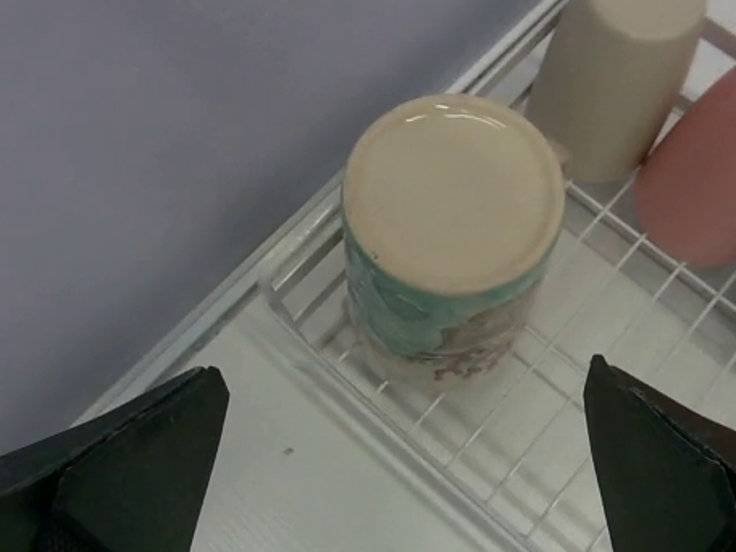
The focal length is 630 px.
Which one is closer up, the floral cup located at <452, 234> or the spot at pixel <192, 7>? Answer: floral cup located at <452, 234>
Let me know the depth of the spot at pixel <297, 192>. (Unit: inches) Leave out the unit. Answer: 16.6
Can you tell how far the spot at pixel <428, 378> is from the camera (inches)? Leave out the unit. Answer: 11.2
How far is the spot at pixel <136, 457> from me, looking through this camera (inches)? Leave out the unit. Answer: 4.4
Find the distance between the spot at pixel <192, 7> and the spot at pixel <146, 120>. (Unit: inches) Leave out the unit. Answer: 2.1
